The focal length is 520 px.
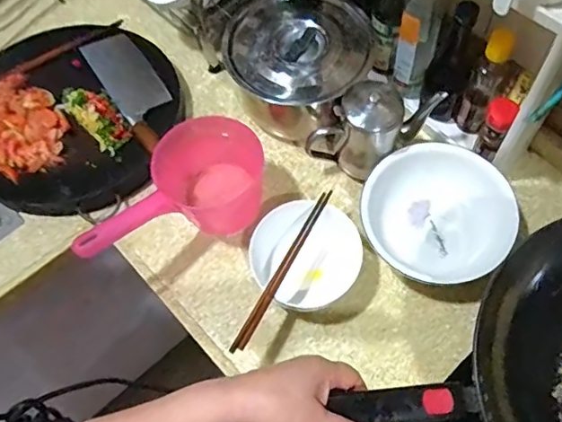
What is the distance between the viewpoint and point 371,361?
68.2 centimetres

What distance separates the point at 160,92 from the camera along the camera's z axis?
0.86 m

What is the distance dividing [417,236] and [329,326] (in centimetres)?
18.3

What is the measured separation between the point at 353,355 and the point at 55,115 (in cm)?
57.0

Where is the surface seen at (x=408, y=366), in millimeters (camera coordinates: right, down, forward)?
(173, 210, 676)

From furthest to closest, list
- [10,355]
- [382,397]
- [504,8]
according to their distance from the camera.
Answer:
[10,355] → [504,8] → [382,397]

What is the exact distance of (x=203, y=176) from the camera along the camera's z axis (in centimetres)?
77.8

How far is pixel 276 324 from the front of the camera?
0.71 m

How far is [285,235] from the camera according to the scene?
742mm

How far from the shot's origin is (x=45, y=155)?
2.661 feet

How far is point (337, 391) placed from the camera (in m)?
0.46

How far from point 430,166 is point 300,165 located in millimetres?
207

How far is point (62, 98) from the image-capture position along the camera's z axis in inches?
33.28

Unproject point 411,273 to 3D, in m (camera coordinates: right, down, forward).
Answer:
(0.183, 0.087, 0.703)

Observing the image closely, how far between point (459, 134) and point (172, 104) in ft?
1.52

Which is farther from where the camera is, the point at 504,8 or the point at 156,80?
the point at 156,80

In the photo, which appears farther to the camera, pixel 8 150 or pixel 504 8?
pixel 8 150

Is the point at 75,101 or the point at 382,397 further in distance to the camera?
the point at 75,101

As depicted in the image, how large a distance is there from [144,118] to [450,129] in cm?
48.6

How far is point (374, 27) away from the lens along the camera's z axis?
0.80m

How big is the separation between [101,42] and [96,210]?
0.29 m

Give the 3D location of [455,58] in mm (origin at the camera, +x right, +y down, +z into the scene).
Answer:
(254, -220, 732)

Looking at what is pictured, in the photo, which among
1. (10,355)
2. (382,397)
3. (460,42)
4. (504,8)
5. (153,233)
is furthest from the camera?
(10,355)
